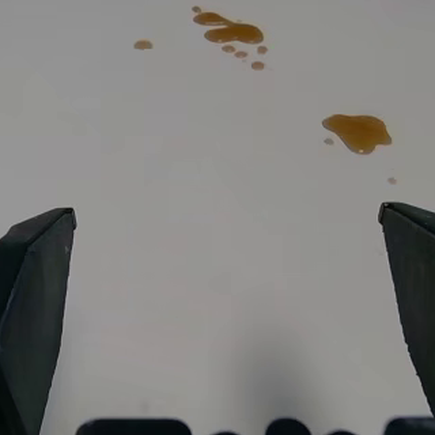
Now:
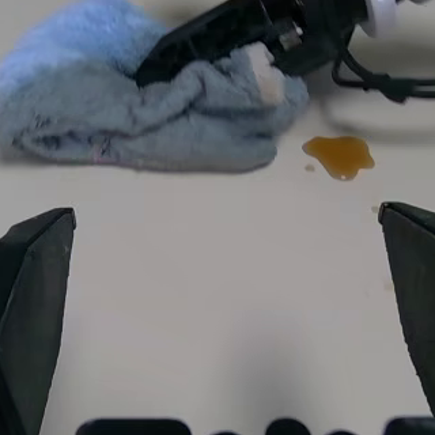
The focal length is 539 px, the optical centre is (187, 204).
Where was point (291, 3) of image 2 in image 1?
moved
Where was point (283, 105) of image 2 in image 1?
moved
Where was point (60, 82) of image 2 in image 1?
moved
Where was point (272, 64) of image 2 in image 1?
moved
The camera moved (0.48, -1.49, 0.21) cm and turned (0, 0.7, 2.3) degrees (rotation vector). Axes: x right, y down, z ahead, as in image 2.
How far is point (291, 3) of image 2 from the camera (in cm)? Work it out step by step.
In image 1: it moved, so can't triangulate
Estimated depth ≈ 24.6 cm
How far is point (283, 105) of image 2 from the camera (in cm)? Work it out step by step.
In image 1: it moved, so can't triangulate
Estimated depth ≈ 27.0 cm
